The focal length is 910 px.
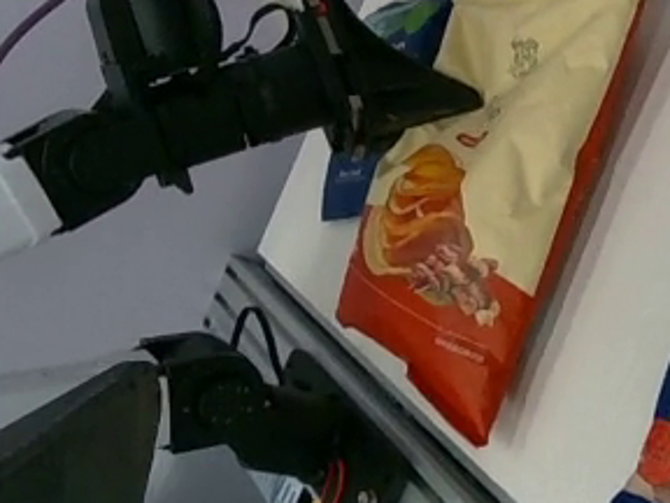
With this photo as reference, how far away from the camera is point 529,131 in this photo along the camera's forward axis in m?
0.529

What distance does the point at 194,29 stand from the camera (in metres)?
0.532

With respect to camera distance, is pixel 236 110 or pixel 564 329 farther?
pixel 236 110

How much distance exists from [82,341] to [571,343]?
560 mm

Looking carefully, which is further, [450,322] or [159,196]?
[159,196]

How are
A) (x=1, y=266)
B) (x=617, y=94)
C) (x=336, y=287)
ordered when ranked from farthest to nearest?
1. (x=1, y=266)
2. (x=336, y=287)
3. (x=617, y=94)

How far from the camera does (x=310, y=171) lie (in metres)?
0.860

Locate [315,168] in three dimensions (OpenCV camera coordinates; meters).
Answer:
(-0.017, -0.076, 0.851)

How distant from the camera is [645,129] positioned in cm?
50.7

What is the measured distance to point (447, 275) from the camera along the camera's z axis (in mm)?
555

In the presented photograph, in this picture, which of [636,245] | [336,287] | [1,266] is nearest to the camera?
[636,245]

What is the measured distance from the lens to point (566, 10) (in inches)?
20.93

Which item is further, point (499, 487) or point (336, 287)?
point (336, 287)

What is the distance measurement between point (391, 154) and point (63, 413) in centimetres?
51.1

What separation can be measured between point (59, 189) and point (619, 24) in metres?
0.330

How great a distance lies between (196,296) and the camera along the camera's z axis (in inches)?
37.50

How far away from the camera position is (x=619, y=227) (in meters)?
0.503

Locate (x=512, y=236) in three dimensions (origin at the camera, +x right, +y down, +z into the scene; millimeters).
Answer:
(104, -9, 523)

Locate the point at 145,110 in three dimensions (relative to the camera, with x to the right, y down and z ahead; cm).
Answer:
(-10.8, -8.1, 53.8)

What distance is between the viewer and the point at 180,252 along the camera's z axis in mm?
930

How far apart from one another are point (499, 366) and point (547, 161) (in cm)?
12.1

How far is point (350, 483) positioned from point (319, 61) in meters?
0.290

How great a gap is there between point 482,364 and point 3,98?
50.9cm
